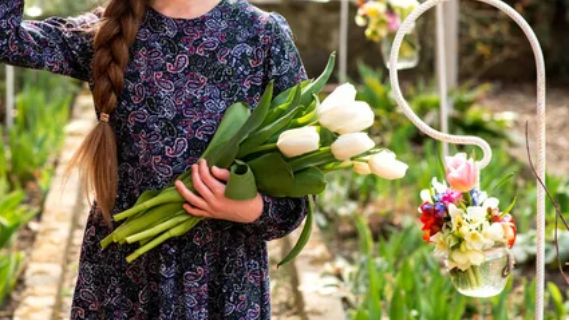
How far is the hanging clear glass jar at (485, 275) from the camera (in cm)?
191.5
